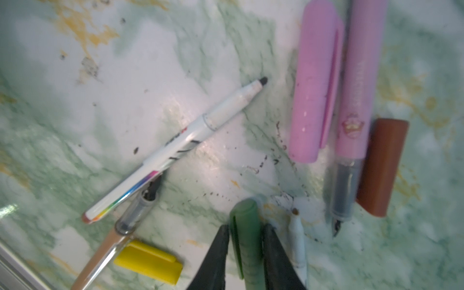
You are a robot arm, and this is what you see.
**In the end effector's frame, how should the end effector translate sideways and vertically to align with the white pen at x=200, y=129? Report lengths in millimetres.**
20 mm to the left; 58 mm up

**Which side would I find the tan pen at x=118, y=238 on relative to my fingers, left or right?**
left

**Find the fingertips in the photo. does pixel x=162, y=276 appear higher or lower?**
lower

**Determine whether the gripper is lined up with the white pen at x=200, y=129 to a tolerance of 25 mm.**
no

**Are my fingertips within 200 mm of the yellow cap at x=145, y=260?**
yes

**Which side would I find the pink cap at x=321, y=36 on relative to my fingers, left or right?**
right

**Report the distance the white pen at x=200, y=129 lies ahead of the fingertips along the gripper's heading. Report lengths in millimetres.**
9 mm

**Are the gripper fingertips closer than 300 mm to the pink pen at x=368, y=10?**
yes

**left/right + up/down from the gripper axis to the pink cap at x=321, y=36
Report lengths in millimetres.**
29 mm to the right; 93 mm up

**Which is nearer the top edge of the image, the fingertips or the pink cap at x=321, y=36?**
the pink cap at x=321, y=36

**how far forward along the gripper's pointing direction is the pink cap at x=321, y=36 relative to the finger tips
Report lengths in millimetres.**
8 mm

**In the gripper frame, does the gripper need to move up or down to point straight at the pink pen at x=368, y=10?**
up

